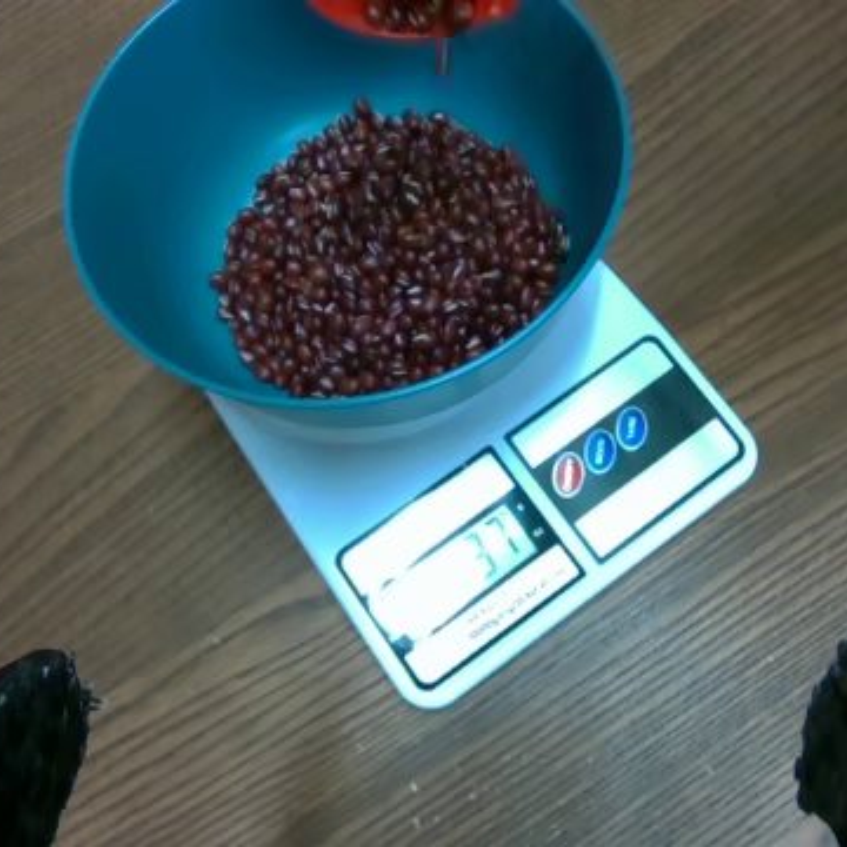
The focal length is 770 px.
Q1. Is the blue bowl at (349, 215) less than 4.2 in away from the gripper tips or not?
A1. No.

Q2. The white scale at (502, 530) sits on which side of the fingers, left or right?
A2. Right.

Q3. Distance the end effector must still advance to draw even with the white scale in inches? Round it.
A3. 6 in.

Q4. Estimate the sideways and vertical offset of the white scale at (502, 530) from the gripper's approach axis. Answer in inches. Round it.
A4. Right: 1 in, down: 3 in.

